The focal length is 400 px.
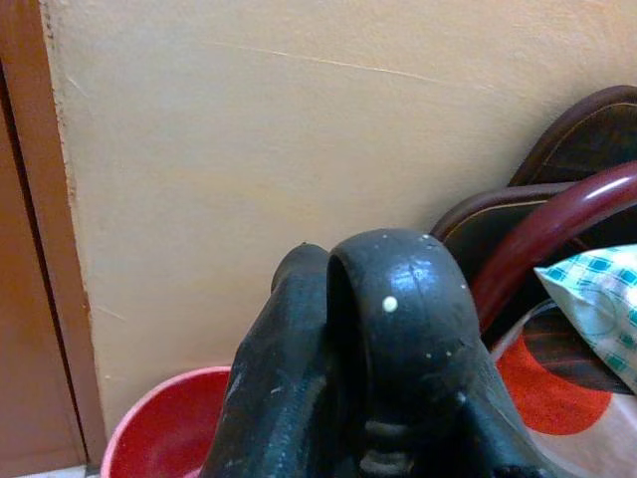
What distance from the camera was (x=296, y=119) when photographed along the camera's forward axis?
1.371ft

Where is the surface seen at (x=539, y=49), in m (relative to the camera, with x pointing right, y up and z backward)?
(0.249, 0.208, -0.448)

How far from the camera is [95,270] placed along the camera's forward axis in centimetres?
46.7

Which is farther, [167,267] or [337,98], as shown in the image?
[167,267]

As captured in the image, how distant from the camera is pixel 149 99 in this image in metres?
0.370

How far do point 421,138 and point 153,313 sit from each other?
0.409m

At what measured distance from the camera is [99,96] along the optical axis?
1.172 feet

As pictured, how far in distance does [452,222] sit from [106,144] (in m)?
0.400

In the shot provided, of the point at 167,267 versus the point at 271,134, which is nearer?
the point at 271,134

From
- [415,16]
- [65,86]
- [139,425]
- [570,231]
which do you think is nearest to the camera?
[65,86]

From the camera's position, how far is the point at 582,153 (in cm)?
50.8

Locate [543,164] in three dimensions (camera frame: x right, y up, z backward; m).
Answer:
(0.290, 0.090, -0.514)

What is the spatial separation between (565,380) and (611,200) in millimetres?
204

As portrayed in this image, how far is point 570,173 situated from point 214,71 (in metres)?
0.459

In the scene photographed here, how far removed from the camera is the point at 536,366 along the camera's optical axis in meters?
0.456

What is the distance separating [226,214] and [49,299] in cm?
24.4

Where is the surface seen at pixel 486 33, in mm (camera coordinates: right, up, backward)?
(176, 212, -420)

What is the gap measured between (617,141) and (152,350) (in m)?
0.683

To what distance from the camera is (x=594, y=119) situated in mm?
483

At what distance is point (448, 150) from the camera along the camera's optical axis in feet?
1.626

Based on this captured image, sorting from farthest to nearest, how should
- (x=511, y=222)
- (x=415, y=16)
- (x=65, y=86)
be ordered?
(x=511, y=222), (x=415, y=16), (x=65, y=86)

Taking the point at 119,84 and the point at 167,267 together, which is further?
the point at 167,267

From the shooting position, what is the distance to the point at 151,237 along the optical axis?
1.506 ft
